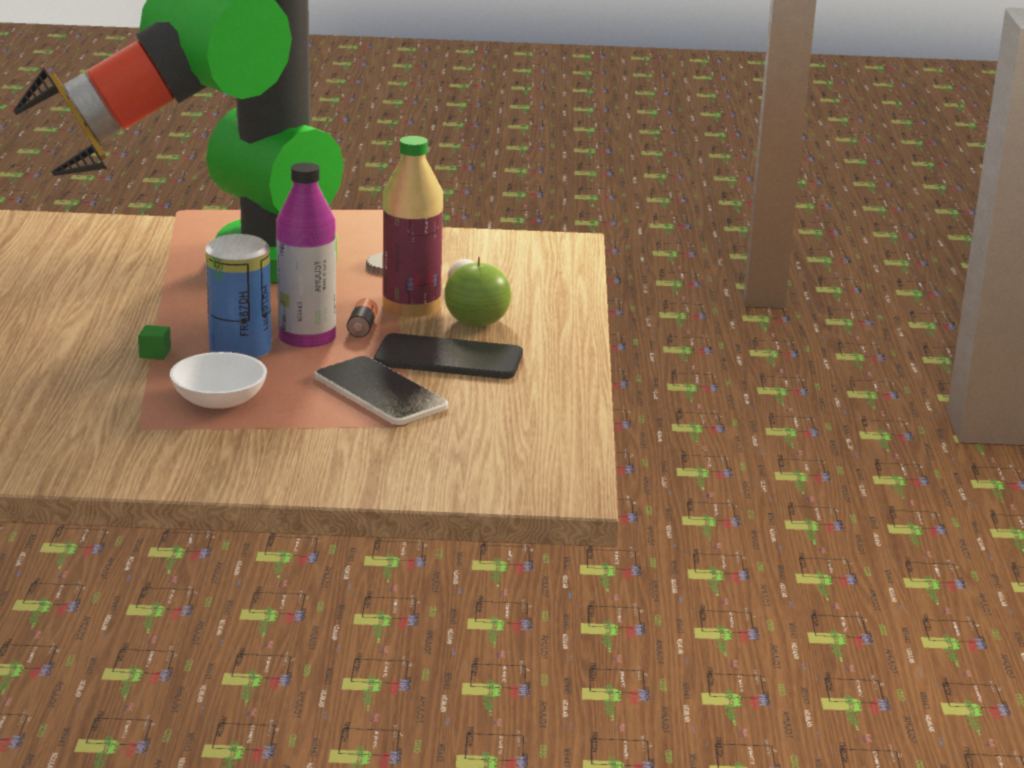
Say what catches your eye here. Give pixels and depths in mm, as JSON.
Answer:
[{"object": "bowl", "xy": [218, 379], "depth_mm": 1997}, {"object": "battery", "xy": [362, 317], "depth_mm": 2108}]

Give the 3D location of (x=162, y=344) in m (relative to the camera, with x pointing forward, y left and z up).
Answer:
(2.043, 0.366, 0.041)

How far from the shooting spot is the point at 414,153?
211.0 cm

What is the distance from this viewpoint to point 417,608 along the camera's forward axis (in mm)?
3385

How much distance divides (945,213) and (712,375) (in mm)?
1292

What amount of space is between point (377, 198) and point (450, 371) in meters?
3.222

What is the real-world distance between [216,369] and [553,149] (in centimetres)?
371.2

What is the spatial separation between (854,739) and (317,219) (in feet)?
4.841

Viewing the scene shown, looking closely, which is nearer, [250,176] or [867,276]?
[250,176]

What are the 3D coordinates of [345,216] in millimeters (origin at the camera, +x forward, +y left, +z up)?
(2449, 209, 210)

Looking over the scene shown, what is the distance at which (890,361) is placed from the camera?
14.369 ft

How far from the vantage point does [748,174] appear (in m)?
5.488

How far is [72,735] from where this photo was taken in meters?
3.023

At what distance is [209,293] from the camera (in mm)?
2030

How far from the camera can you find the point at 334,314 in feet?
6.891

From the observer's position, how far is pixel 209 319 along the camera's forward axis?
204.5 centimetres

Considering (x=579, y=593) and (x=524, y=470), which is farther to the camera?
(x=579, y=593)

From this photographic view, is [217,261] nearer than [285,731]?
Yes
